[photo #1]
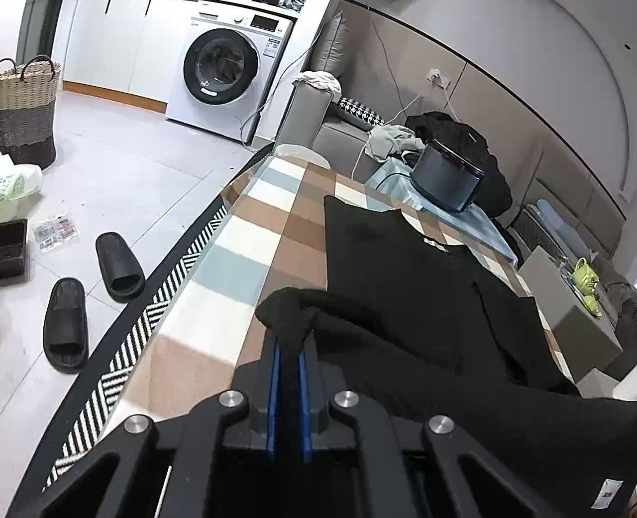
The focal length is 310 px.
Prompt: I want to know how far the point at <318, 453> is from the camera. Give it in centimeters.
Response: 6.2 cm from the camera.

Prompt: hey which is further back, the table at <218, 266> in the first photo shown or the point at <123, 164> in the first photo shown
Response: The point at <123, 164> in the first photo shown is the more distant one.

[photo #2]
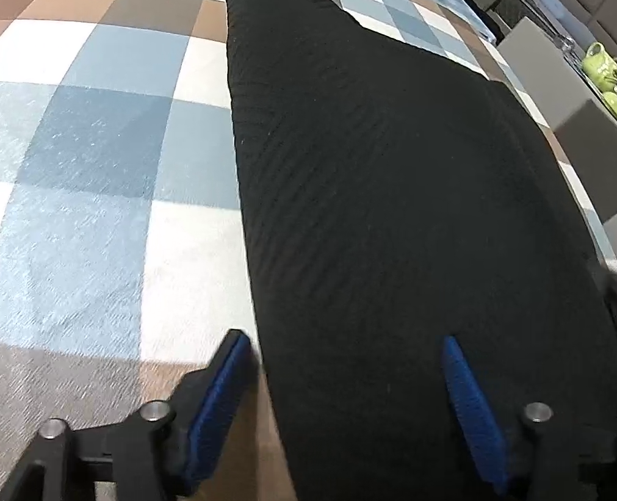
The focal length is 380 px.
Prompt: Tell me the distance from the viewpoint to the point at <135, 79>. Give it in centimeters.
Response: Roughly 18.6 cm.

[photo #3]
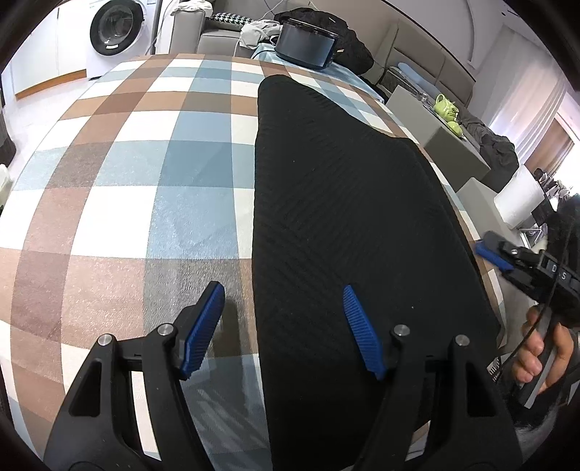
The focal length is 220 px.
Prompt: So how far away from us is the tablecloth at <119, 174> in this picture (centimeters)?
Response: Somewhere near 16.8 cm.

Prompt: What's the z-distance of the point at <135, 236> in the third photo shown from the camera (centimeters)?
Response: Its depth is about 14.4 cm.

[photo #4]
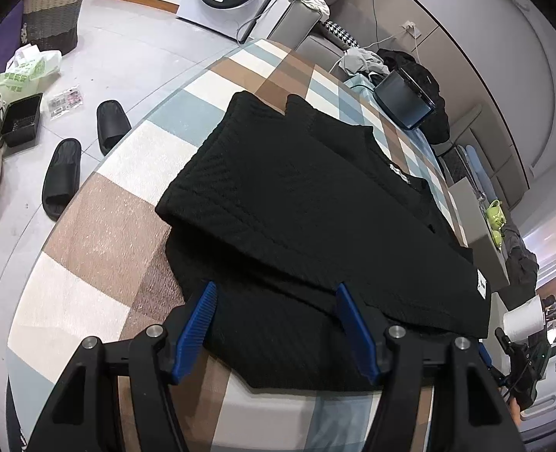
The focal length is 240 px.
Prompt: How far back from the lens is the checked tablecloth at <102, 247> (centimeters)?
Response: I'd estimate 11.9 cm.

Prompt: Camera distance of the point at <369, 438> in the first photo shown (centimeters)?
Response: About 6.1 cm from the camera.

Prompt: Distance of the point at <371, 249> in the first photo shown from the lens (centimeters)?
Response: About 44.2 cm from the camera.

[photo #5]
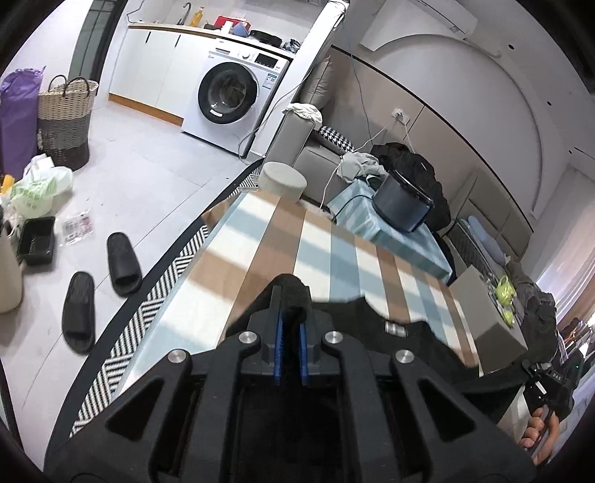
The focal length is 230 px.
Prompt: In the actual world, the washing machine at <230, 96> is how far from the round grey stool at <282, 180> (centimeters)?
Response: Around 92.1 cm, point to point.

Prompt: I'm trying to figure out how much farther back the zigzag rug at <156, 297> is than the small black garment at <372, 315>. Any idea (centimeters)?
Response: That's about 34.3 cm.

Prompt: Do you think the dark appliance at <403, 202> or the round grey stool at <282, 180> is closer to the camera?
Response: The dark appliance is closest.

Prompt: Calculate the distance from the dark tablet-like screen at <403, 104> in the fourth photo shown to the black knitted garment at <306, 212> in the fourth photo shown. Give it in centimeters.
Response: Close to 109.2 cm.

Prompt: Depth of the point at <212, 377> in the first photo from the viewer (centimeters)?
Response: 22.3 cm or so.

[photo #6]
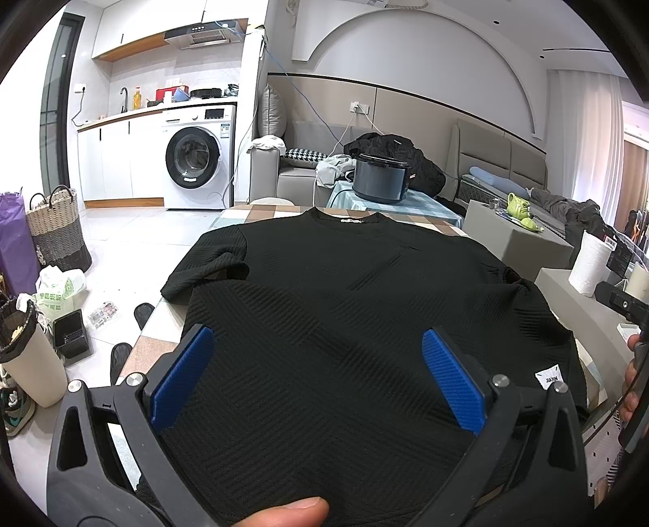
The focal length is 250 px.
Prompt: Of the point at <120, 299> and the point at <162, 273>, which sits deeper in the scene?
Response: That would be the point at <162, 273>.

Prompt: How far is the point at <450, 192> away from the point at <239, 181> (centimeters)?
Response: Somewhere around 226.2 cm.

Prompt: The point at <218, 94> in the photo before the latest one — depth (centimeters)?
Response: About 159.9 cm.

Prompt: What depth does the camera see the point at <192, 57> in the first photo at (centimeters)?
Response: 158.3 cm from the camera.

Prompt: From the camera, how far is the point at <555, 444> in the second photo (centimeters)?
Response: That's 5.6 cm.

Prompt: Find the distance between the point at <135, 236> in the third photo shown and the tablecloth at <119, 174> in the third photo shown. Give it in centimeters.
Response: Best guess: 7.7 cm.

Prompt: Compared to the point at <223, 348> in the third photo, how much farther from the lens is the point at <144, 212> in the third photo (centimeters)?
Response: Estimated 3.3 cm.

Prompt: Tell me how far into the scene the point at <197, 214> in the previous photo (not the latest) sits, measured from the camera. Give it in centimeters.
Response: About 114.4 cm from the camera.

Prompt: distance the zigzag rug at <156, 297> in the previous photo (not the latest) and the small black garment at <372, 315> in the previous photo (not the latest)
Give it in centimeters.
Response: Estimated: 72.1 cm.

